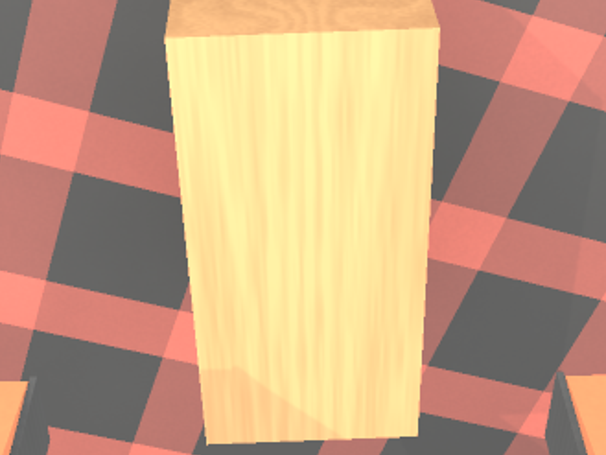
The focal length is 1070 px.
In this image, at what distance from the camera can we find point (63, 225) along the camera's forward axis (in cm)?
20.0

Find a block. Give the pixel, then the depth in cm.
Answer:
(304, 170), 14.6 cm

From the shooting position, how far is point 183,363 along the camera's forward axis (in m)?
0.222

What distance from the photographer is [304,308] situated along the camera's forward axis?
16.1 centimetres

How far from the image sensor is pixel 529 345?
223 mm

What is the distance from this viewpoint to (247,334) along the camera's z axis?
0.164 meters

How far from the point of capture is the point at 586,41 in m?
0.181

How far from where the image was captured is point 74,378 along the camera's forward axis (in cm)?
22.4
